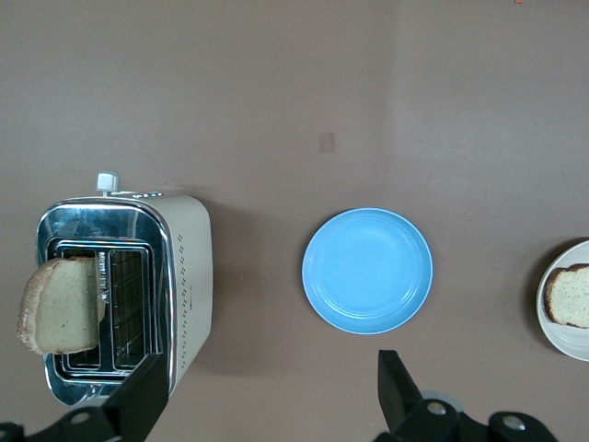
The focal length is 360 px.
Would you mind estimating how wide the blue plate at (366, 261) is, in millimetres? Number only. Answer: 200
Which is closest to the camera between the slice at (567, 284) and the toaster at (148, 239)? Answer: toaster
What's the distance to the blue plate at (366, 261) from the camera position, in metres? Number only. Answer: 0.560
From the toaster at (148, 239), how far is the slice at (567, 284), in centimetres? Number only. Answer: 60.3
